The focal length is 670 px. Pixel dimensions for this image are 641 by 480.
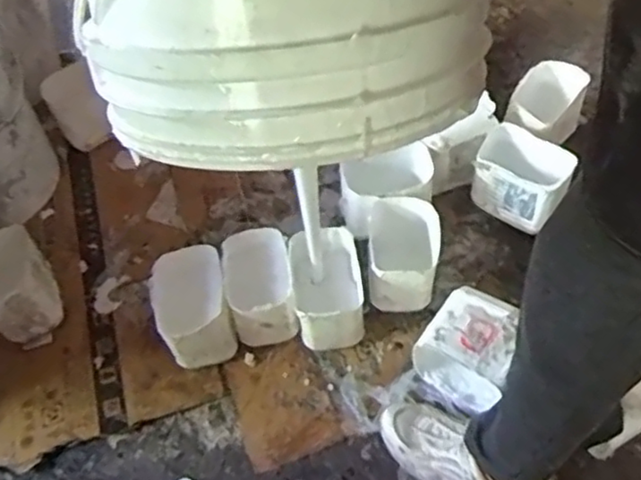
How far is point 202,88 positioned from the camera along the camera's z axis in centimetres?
43.5

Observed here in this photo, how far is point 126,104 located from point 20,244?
2.248 feet

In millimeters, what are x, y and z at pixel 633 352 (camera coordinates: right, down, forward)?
(293, 105, 627)

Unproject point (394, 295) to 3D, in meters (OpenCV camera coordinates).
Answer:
(0.118, 0.088, 1.071)

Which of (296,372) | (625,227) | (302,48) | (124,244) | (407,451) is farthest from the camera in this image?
(124,244)

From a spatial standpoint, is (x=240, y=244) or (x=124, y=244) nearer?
(x=240, y=244)

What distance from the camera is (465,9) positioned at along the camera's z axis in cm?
47.5

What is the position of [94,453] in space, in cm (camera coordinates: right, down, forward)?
(-34.7, 32.7, 102.6)

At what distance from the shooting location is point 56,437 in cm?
103.4

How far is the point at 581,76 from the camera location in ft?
3.966

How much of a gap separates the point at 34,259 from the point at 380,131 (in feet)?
2.645

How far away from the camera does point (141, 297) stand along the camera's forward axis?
1.169 m

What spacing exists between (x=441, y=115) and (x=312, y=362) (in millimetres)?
677

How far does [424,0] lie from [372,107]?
78mm

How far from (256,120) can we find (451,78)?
145 mm

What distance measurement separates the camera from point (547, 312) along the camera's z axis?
636 millimetres

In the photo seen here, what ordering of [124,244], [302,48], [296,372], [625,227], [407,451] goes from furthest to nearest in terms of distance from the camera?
[124,244]
[296,372]
[407,451]
[625,227]
[302,48]

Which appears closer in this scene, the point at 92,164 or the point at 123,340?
the point at 123,340

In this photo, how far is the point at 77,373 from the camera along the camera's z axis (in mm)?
1084

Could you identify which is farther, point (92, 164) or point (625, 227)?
point (92, 164)

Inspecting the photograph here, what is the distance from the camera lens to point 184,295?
1010mm

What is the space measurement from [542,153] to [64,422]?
0.887m

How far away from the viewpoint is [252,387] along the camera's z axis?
107.2 centimetres
